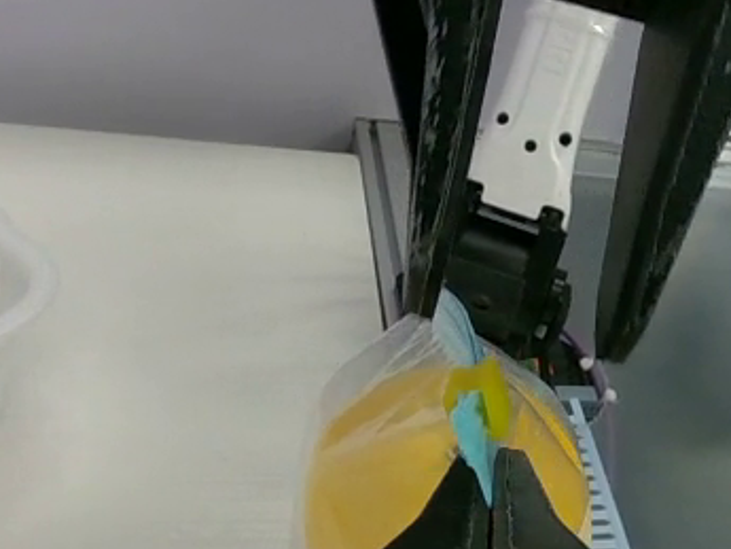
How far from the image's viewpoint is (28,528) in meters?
0.45

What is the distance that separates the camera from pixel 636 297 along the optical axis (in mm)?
121

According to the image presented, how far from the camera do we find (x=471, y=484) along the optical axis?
0.390 ft

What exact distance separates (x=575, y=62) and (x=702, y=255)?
0.34m

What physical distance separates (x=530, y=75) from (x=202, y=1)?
1.125 ft

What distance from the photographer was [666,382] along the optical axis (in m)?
0.59

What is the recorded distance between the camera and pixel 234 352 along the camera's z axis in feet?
1.82

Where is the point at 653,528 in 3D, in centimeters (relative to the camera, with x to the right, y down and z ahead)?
(18.2, 16.0, 49.2)

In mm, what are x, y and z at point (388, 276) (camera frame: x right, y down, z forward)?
(19, 2, 630)

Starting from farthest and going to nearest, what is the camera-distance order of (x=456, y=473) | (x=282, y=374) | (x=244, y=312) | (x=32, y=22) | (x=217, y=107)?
(x=217, y=107) > (x=32, y=22) > (x=244, y=312) > (x=282, y=374) > (x=456, y=473)

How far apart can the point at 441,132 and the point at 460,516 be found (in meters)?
0.05

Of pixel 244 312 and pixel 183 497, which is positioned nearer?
pixel 183 497

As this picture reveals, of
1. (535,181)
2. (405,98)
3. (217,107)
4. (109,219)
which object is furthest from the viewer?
(217,107)

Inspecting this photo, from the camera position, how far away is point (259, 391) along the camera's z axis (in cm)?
53.5

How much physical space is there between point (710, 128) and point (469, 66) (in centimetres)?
3.5

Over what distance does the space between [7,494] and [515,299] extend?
0.29m

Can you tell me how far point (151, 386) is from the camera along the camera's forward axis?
526 mm

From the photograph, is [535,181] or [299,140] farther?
[299,140]

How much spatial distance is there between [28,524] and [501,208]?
0.983 feet

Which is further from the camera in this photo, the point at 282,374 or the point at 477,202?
the point at 282,374

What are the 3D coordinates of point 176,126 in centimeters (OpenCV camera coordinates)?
(-16.0, -12.6, 76.6)

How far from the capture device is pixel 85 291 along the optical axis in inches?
22.78

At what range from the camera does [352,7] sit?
708 millimetres
